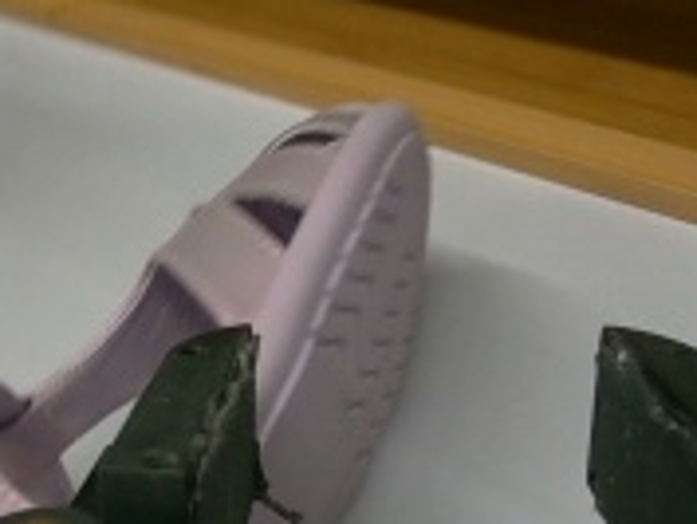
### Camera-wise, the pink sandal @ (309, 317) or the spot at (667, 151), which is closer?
pink sandal @ (309, 317)

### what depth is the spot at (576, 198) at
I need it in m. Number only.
0.254

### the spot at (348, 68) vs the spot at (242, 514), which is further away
spot at (348, 68)

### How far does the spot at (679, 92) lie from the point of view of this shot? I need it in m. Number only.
0.280

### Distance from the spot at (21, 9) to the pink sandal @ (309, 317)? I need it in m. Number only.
0.298

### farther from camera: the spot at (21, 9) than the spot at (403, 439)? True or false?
True.

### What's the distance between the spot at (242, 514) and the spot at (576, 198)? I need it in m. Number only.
0.190

